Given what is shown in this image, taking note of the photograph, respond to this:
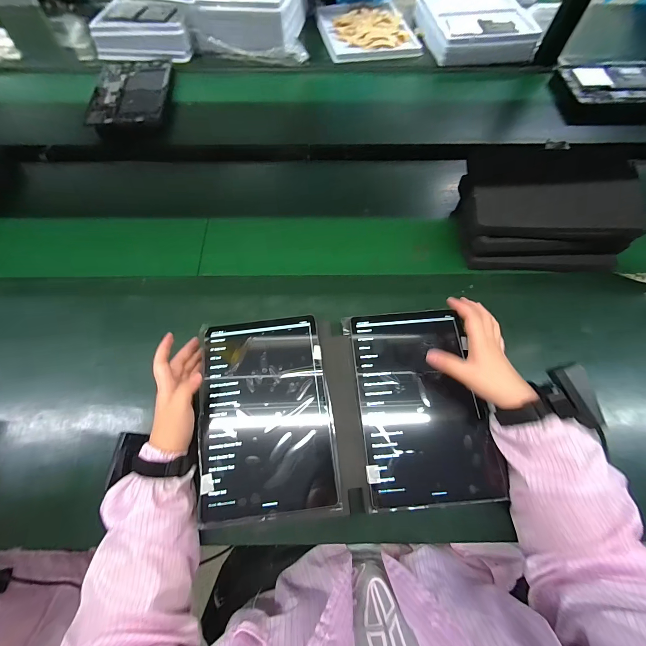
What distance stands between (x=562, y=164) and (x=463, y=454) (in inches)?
28.13

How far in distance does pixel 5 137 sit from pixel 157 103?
0.533m

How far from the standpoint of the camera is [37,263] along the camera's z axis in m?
0.485

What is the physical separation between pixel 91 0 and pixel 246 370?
1.407 m

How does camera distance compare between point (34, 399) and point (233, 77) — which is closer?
point (34, 399)

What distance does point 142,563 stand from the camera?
293mm

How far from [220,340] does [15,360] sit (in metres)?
0.300

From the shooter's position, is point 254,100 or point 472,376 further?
point 254,100

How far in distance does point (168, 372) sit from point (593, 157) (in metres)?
0.923

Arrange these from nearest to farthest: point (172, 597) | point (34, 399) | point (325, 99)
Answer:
point (172, 597) < point (34, 399) < point (325, 99)

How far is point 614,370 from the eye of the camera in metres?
0.452

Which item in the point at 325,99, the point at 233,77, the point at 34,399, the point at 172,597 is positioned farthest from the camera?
the point at 325,99

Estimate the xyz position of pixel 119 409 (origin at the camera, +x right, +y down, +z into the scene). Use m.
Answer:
(-0.296, 0.128, 0.417)

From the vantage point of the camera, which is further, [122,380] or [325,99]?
[325,99]

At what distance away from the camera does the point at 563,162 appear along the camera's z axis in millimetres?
677

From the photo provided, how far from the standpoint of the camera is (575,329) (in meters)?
0.471

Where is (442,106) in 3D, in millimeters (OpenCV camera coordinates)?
(367, -660, 919)

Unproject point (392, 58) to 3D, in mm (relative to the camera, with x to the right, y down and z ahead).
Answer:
(192, -728, 832)

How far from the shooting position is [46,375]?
16.67 inches

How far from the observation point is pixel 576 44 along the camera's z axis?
3.489ft

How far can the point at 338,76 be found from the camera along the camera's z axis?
0.874m

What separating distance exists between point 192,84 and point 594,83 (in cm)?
101.1

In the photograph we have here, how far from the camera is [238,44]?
77.9cm
